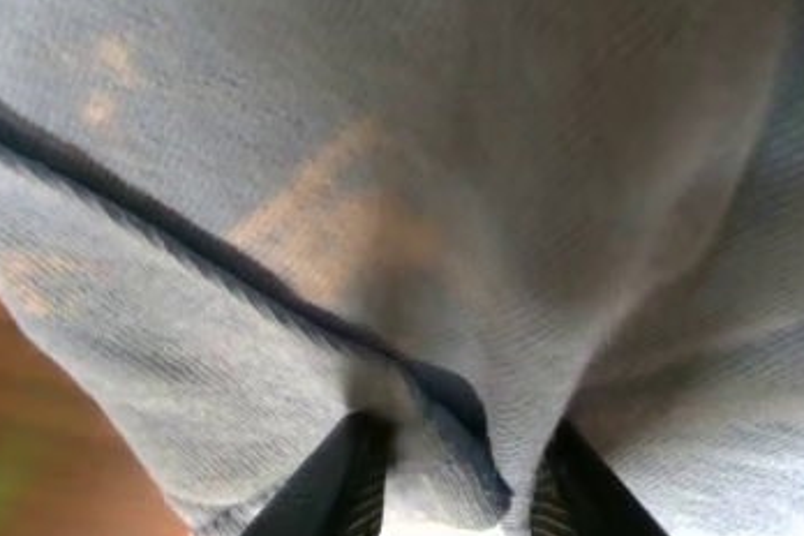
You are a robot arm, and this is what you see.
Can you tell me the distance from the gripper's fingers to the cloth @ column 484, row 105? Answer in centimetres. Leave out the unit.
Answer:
4.9
